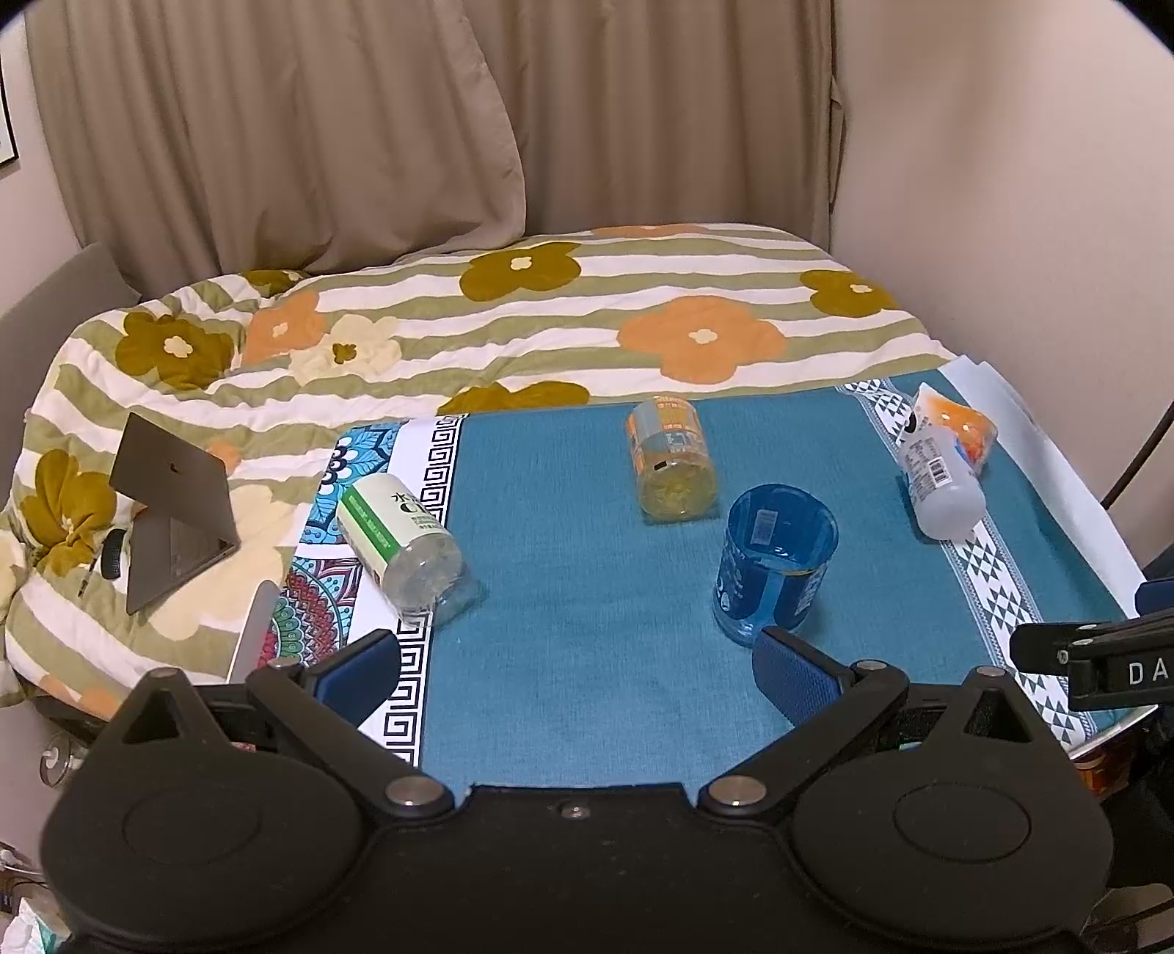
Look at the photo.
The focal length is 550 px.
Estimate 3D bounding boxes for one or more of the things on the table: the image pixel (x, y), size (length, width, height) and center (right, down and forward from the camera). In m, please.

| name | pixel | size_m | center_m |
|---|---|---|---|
| clear bottle with green label | [415, 561] | [0.088, 0.056, 0.062] | [-0.130, 0.049, 0.362] |
| clear jar with orange label | [674, 471] | [0.074, 0.054, 0.059] | [0.060, -0.009, 0.405] |

